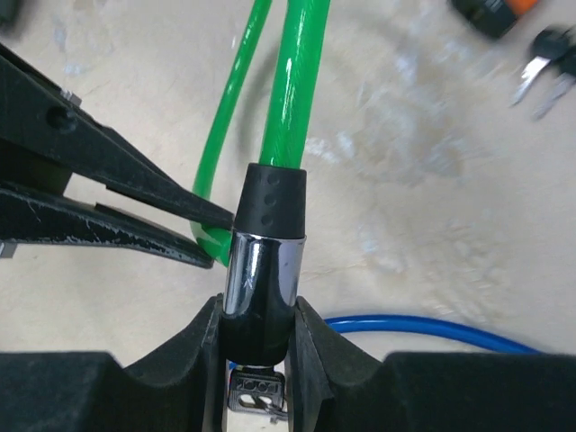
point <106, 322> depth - 13.0 inches
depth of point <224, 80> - 12.6 inches
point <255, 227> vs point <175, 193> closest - point <255, 227>
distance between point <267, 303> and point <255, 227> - 0.9 inches
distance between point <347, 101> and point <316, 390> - 10.1 inches
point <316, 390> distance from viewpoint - 2.8 inches
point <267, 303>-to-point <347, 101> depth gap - 7.4 inches
